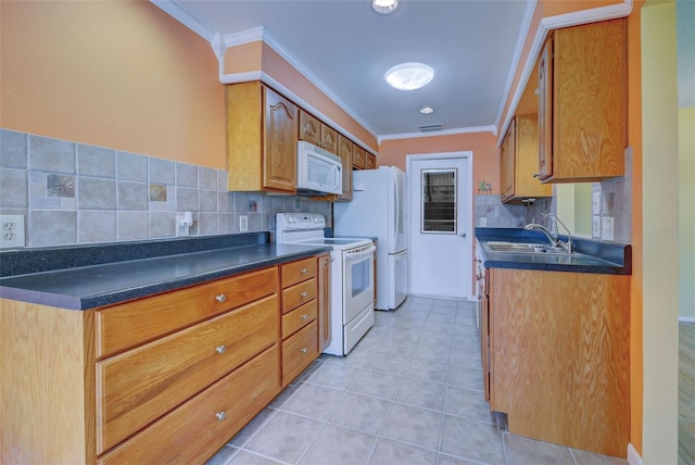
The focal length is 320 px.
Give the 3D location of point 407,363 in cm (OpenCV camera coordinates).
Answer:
(44, 96, 232)

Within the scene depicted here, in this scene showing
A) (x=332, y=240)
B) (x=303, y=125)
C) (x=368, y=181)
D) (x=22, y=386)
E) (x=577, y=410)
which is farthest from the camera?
(x=368, y=181)

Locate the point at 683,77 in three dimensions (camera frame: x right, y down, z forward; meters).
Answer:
(2.56, -1.18, 2.41)

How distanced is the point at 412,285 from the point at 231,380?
3.31m

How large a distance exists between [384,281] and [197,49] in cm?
270

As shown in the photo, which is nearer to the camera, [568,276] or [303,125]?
[568,276]

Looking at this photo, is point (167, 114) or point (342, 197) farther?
point (342, 197)

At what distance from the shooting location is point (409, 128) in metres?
4.08

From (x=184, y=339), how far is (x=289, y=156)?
155 cm

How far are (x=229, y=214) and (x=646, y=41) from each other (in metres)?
2.31

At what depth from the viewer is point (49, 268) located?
4.09ft

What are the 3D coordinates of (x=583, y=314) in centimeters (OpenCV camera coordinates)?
(108, 37, 144)

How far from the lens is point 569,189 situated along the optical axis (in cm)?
246

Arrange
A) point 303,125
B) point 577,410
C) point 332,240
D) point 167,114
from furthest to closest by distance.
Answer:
point 332,240, point 303,125, point 167,114, point 577,410

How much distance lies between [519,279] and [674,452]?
84 centimetres

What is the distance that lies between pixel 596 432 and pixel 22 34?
2.89 metres

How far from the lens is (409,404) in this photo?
1816 mm

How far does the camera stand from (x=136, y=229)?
1.59 meters

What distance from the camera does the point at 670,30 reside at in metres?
1.24

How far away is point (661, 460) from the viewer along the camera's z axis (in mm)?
1263

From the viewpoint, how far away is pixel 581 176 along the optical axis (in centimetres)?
148

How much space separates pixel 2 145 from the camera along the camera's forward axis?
1.14 meters
